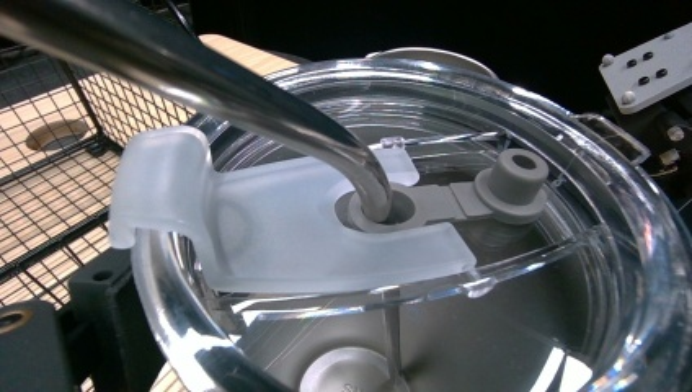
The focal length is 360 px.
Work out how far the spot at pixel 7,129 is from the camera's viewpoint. Around 32.9 centimetres.
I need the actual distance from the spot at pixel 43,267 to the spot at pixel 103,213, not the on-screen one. Around 14.6 centimetres.
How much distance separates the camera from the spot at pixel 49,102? Around 36.4 centimetres.
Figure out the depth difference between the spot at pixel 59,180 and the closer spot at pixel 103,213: Around 15.0 centimetres.
